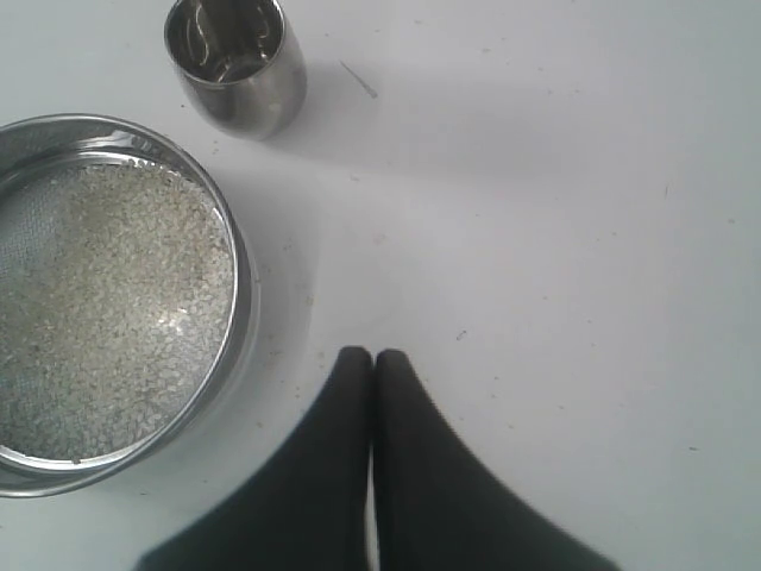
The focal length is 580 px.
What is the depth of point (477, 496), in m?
0.070
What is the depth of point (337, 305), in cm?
38.2
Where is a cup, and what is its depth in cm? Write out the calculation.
Pixel: (237, 62)
Edges: (175, 70), (306, 70)
Size in pixels = 306 - 175 = 131 px
Real size ≈ 8.7 cm
Distance = focal length · real size / size in pixels = 580 · 8.7 / 131 = 38.5 cm
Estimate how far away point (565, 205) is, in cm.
39.3
